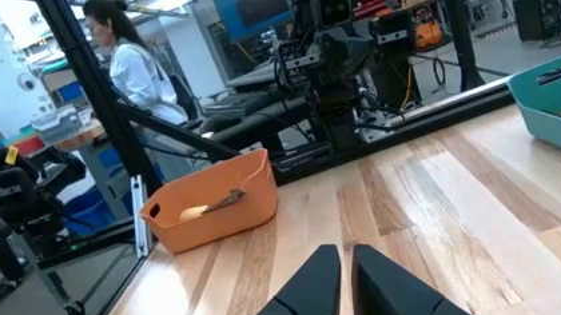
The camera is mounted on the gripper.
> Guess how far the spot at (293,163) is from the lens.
About 30.8 inches.
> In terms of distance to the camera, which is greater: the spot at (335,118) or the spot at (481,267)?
I think the spot at (335,118).
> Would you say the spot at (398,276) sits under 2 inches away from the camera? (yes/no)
no
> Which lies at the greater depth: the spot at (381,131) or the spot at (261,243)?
Farther: the spot at (381,131)
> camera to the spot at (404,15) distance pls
About 22.9 inches from the camera.
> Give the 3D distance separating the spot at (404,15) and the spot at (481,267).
About 14.2 inches, straight-line.
